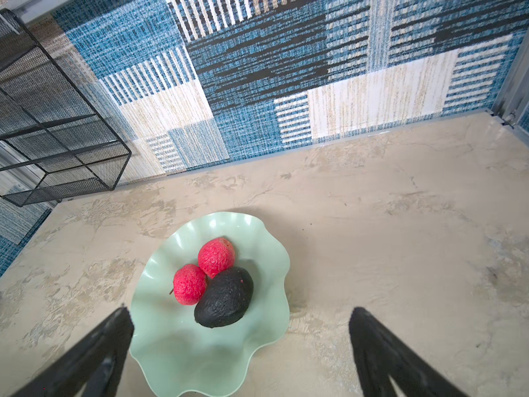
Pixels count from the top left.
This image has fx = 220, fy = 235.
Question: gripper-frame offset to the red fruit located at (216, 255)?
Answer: You'd move 3.3 centimetres left, 13.8 centimetres down and 20.0 centimetres forward.

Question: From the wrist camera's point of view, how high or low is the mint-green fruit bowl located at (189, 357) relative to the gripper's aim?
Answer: 22.2 centimetres down.

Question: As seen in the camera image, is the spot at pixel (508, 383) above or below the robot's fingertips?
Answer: The spot at pixel (508, 383) appears below the robot's fingertips in the camera image.

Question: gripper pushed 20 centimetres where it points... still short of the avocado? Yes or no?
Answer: No.

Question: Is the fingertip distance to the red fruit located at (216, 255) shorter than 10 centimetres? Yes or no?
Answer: No.

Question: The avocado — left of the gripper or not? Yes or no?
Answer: Yes.

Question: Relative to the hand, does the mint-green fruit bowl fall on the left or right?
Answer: Left, that's it.

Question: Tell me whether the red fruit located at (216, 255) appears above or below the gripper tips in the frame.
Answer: In the frame, the red fruit located at (216, 255) is above the gripper tips.

